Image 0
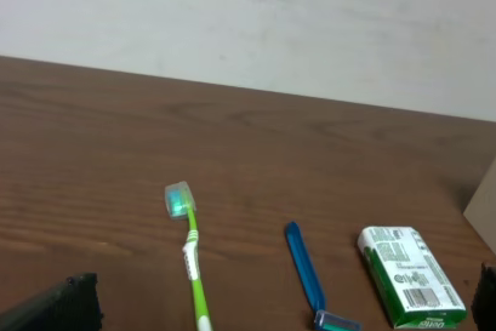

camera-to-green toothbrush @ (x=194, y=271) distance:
291mm.
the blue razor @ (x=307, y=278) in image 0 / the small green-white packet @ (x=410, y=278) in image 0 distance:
79mm.
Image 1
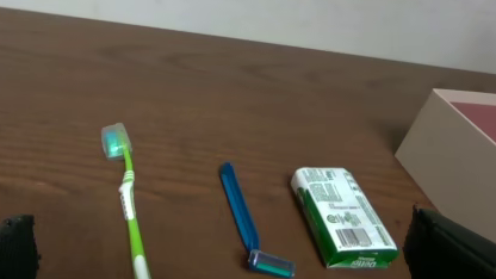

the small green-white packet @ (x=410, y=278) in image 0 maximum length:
86mm.
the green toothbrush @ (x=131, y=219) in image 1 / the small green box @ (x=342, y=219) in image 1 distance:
162mm.
